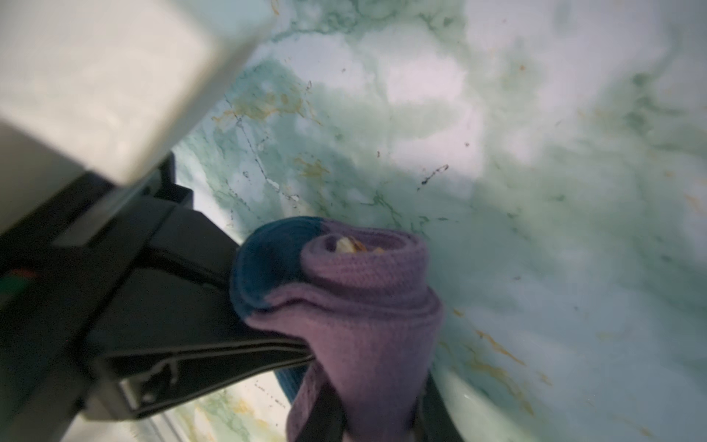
depth at the surface at <316, 157>: 4.9 inches
the surface at <363, 51> camera range: 4.2 inches
3D distance between the surface at <230, 214> and the surface at <245, 98>: 2.7 inches
point-to-point distance the surface at <316, 157>–the surface at <470, 328>: 3.9 inches
